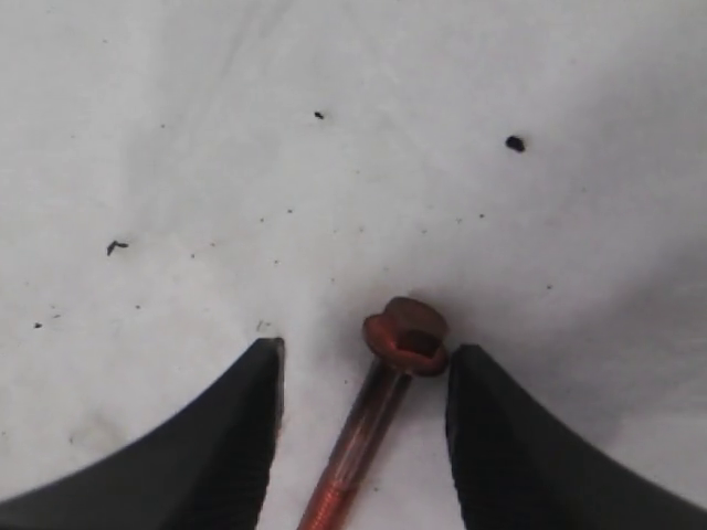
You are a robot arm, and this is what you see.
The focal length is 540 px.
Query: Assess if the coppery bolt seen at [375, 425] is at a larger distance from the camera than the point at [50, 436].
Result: no
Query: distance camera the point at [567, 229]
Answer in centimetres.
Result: about 11.6 centimetres
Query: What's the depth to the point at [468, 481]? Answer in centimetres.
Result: about 10.7 centimetres
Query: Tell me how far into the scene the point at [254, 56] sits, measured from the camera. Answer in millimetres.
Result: about 136 millimetres
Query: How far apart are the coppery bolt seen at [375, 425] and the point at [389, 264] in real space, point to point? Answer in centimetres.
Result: about 3.9 centimetres
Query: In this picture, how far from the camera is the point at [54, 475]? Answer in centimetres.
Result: about 17.2 centimetres
